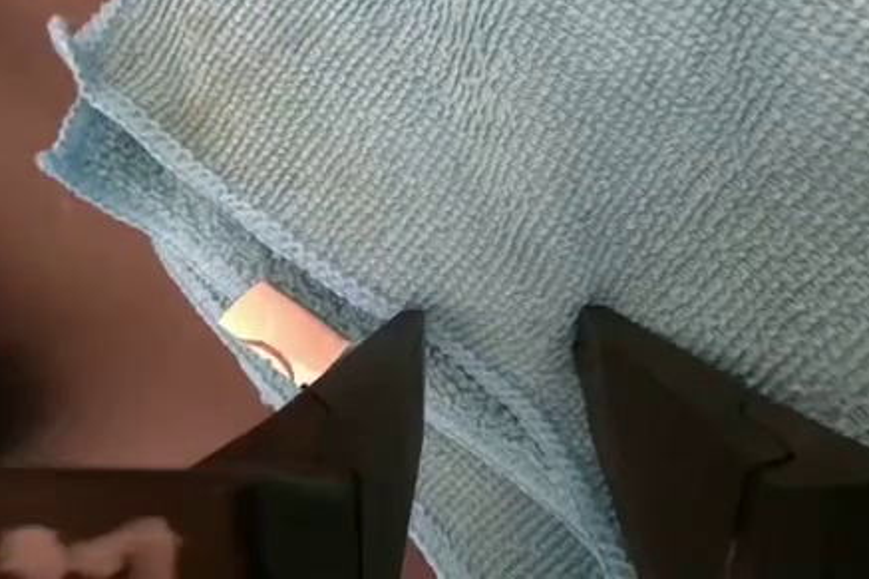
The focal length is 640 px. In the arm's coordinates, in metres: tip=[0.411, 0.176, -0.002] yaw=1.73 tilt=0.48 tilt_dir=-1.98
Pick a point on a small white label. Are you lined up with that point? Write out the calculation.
Small white label: pixel (281, 331)
Where the gripper would land: (504, 330)
Gap right in the image: about -0.042 m
Gap up in the image: about -0.002 m
Image right, in the arm's axes = (cos(yaw), sin(yaw)) = (cos(1.73), sin(1.73)) = (-0.159, 0.987)
Image up, in the arm's axes = (-sin(yaw), cos(yaw)) = (-0.987, -0.159)
Move = gap right * image right + gap up * image up = -0.042 * (-0.159, 0.987) + (-0.002) * (-0.987, -0.159) = (0.009, -0.041) m
Goal = tip + move = (0.411, 0.176) + (0.009, -0.041) = (0.420, 0.135) m
Length of the move = sqrt(0.009^2 + (-0.041)^2) = 0.042 m
Lined up (within 0.02 m)? 0.042 >= 0.02, so no
